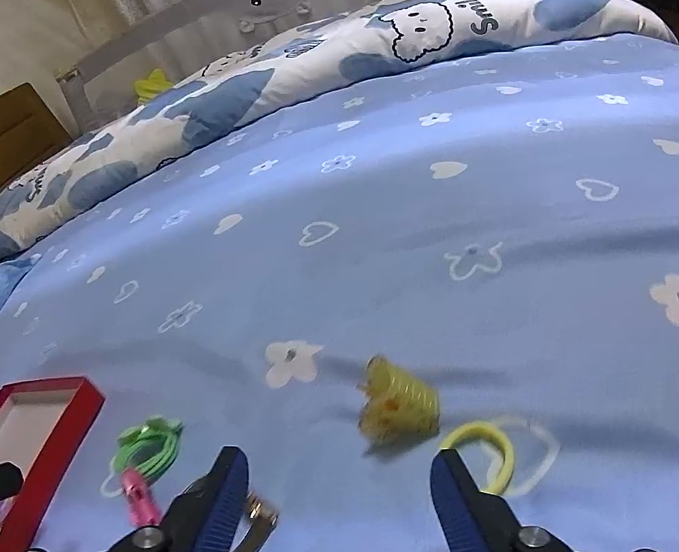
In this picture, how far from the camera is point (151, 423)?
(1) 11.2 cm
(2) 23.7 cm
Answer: 2
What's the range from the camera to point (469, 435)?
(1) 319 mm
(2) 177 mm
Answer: 2
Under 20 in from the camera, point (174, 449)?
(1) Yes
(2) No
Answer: 1
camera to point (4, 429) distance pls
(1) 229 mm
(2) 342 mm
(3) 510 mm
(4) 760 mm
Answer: 2
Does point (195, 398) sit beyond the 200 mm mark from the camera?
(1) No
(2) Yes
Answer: 2
